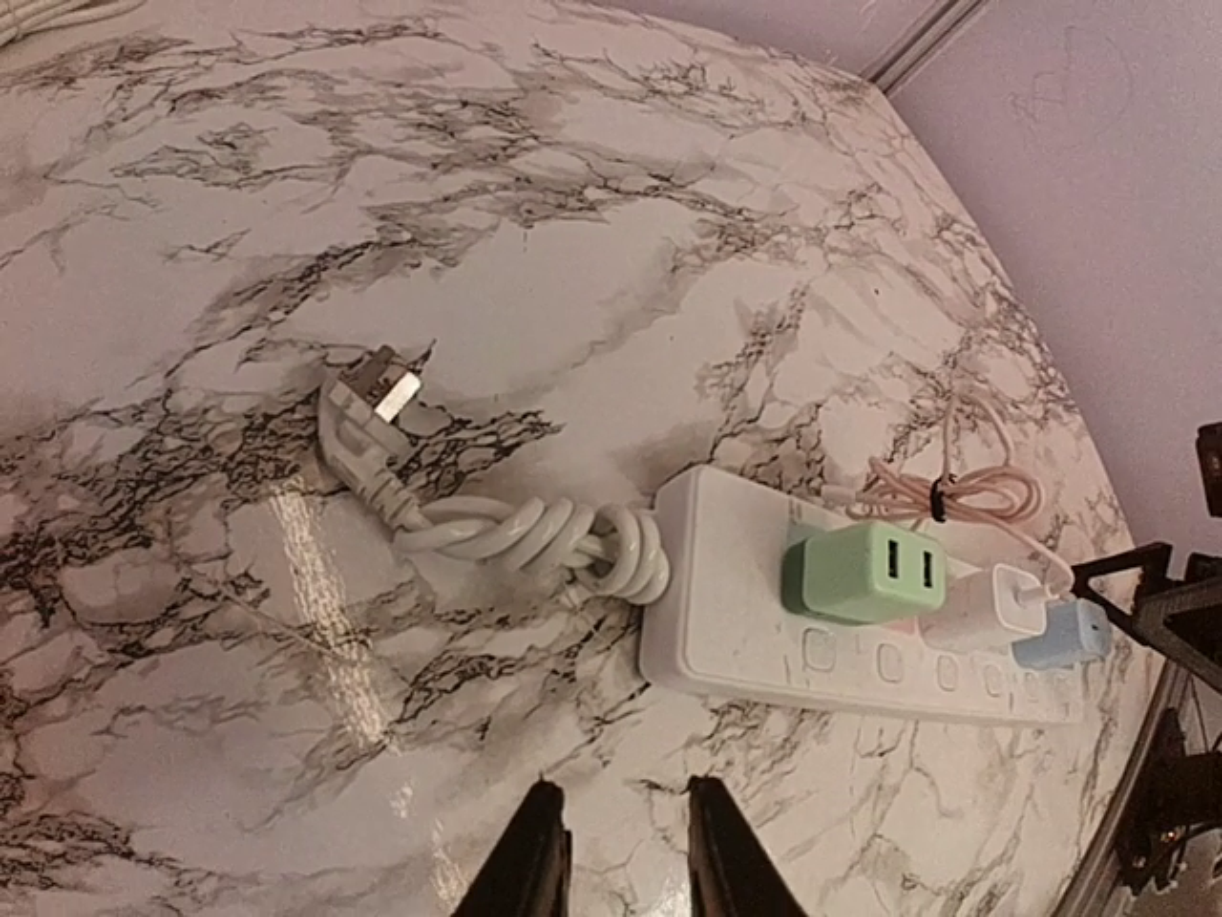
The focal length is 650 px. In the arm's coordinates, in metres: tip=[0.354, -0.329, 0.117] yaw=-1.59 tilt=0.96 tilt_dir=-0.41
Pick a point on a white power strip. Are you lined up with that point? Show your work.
White power strip: at (718, 639)
Spot straight below the gripper: (463, 775)
Offset right in the picture ≈ 0.075 m
Offset up in the picture ≈ 0.044 m
Picture right, in the arm's axes = (cos(yaw), sin(yaw)) = (cos(-1.59), sin(-1.59)) = (-0.019, -1.000)
Picture up, in the arm's axes = (-sin(yaw), cos(yaw)) = (1.000, -0.019)
Move = offset right · picture right + offset up · picture up = 0.075 · (-0.019, -1.000) + 0.044 · (1.000, -0.019) = (0.043, -0.076) m
Goal = tip + move = (0.354, -0.329) + (0.043, -0.076) = (0.397, -0.405) m
Length of the move = √(0.043² + (-0.076)²) = 0.087 m
Lined up (within 0.02 m)? 0.087 ≥ 0.02, so no
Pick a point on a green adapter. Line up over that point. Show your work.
Green adapter: at (871, 572)
Spot straight below the gripper: (463, 775)
Offset right in the picture ≈ 0.107 m
Offset up in the picture ≈ 0.059 m
Picture right, in the arm's axes = (cos(yaw), sin(yaw)) = (cos(-1.59), sin(-1.59)) = (-0.019, -1.000)
Picture up, in the arm's axes = (-sin(yaw), cos(yaw)) = (1.000, -0.019)
Move = offset right · picture right + offset up · picture up = 0.107 · (-0.019, -1.000) + 0.059 · (1.000, -0.019) = (0.057, -0.108) m
Goal = tip + move = (0.354, -0.329) + (0.057, -0.108) = (0.411, -0.437) m
Length of the move = √(0.057² + (-0.108)²) = 0.122 m
Already lined up (within 0.02 m)? 0.122 ≥ 0.02, so no
